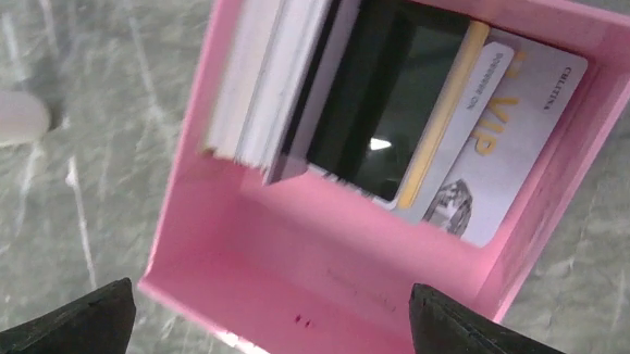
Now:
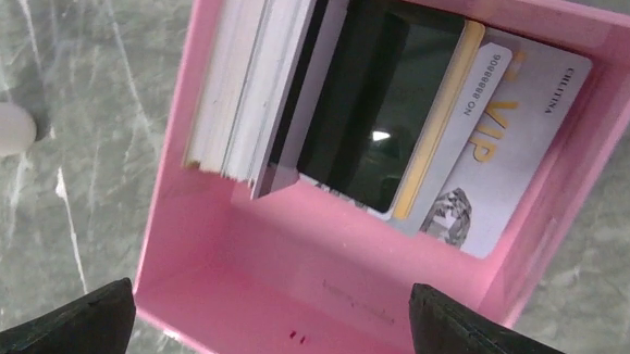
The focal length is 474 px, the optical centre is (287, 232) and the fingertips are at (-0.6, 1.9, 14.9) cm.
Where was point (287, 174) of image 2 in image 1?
[297, 164]
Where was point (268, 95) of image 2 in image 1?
[284, 85]
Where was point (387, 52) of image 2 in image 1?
[395, 51]
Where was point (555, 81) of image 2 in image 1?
[553, 80]
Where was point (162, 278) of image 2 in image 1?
[175, 260]
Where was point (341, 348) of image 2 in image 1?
[344, 332]
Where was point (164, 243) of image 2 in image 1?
[178, 227]
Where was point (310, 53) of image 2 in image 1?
[324, 47]
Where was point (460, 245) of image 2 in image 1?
[461, 235]
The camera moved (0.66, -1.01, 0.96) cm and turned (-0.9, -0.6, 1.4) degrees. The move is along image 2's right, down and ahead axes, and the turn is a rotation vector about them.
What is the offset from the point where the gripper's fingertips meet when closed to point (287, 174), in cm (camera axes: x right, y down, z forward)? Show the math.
Match in image 1: (297, 164)
Lens distortion: small
Without the rotation = (297, 164) rotated by (0.9, 0.6, -1.4) degrees = (300, 156)
Disparity in y = 156 - 174 = -18 px
Pixels from centre = 156 - 232 = -76 px
Depth = (focal length × move down - pixels from centre × move ahead) / disparity = (474 × (-1.01) - (-76) × 0.96) / (-18) = (-478.74 - (-72.96)) / (-18) = -405.78 / (-18) = 22.5 cm
Right of the camera = (x - centre x) × depth / focal length = (287 - 287) × 22.5 / 474 = 0.0 cm
Down from the camera = (y - centre y) × depth / focal length = (174 - 232) × 22.5 / 474 = -2.8 cm
From the fingertips = (right, down, depth) - fingertips = (0.0, -2.8, 22.5) - (-0.6, 1.9, 14.9) = (0.6, -4.7, 7.6) cm
Between the fingers? no
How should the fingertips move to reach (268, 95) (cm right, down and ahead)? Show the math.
Match in image 1: (284, 85)
Lens distortion: small
Without the rotation = (284, 85) rotated by (0.9, 0.6, -1.4) degrees = (285, 77)
Disparity in y = 77 - 95 = -18 px
Pixels from centre = 77 - 232 = -155 px
Depth = (focal length × move down - pixels from centre × move ahead) / disparity = (474 × (-1.01) - (-155) × 0.96) / (-18) = (-478.74 - (-148.8)) / (-18) = -329.94 / (-18) = 18.3 cm
Right of the camera = (x - centre x) × depth / focal length = (268 - 287) × 18.3 / 474 = -0.7 cm
Down from the camera = (y - centre y) × depth / focal length = (95 - 232) × 18.3 / 474 = -5.3 cm
From the fingertips = (right, down, depth) - fingertips = (-0.7, -5.3, 18.3) - (-0.6, 1.9, 14.9) = (-0.1, -7.2, 3.4) cm
Between the fingers? no
